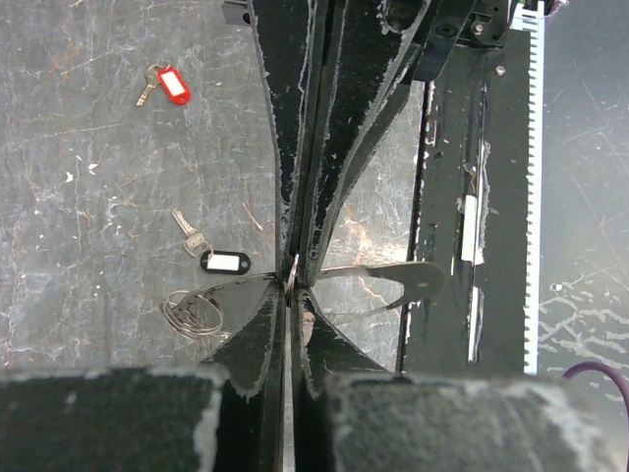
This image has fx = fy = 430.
Input: Let me know whether the black key at <224, 262> is farther from the camera than 20 inches. Answer in JSON.
Output: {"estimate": false}
Input: Need depth of the red key at <172, 85> from the camera. (in inches) Round it. Answer in JSON.
Output: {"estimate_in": 18}
Input: Is point <210, 433> nearer the camera than point <4, 118>, or is it the reverse? Answer in JSON.
Output: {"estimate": "point <210, 433>"}
Input: Depth reading at point <154, 312> in inches? Round it. Answer in JSON.
Output: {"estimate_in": 15}
Input: What's the camera's distance to point <449, 249> in inches? Round it. Answer in JSON.
Output: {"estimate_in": 17}
Input: Depth estimate for point <580, 322>, please. (in inches) Round it. Answer in JSON.
Output: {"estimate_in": 17}
Input: What depth does the camera see point <223, 111> at in inches? Round it. Answer in JSON.
Output: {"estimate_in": 18}
